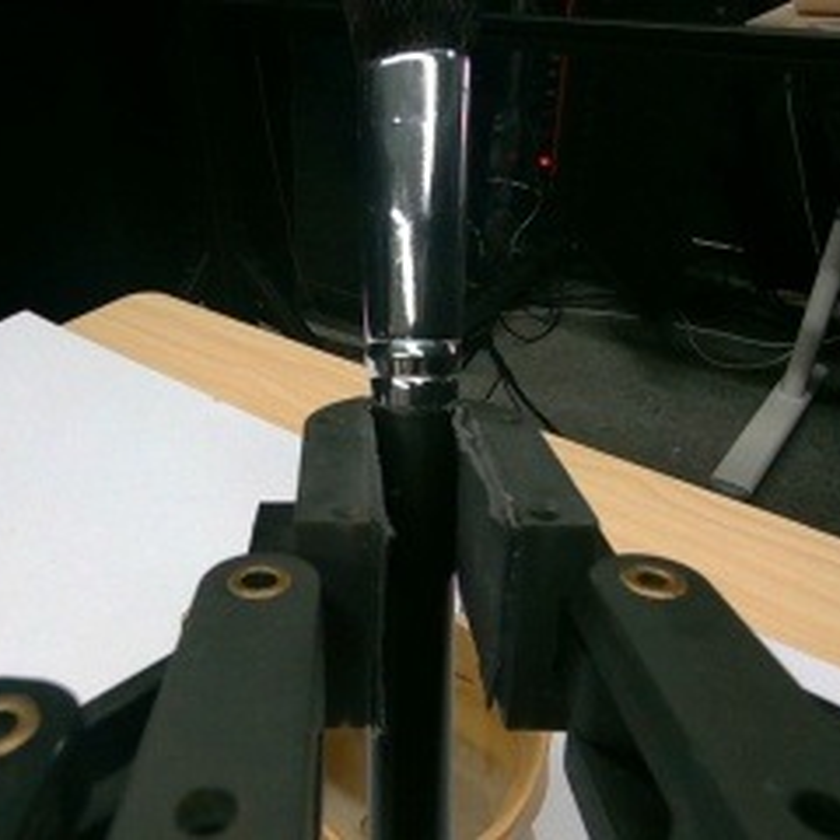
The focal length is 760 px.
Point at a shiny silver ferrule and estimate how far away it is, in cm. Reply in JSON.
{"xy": [414, 99], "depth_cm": 8.2}
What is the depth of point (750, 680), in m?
0.06
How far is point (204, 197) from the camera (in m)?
1.39
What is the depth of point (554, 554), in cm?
7.0
